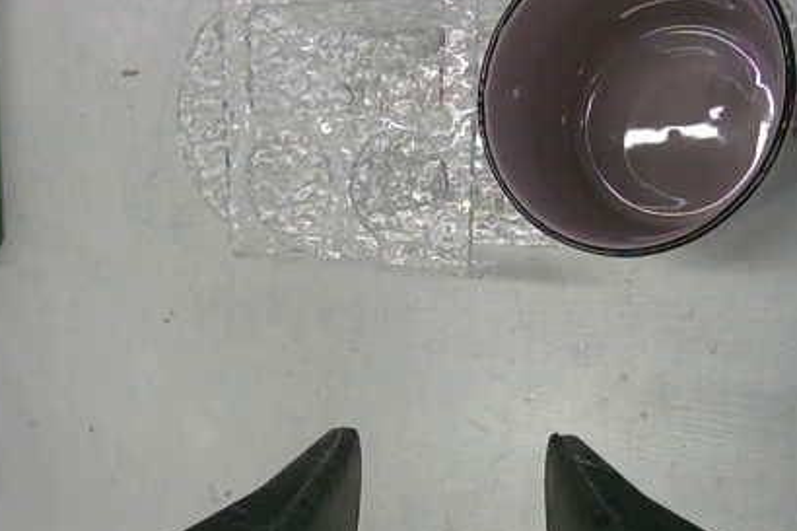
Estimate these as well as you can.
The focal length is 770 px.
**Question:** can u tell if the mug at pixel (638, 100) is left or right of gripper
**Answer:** Right.

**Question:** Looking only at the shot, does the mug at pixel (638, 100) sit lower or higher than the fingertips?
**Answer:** Higher.

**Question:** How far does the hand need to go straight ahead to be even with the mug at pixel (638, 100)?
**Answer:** 174 millimeters.

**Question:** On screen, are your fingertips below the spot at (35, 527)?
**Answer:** No.

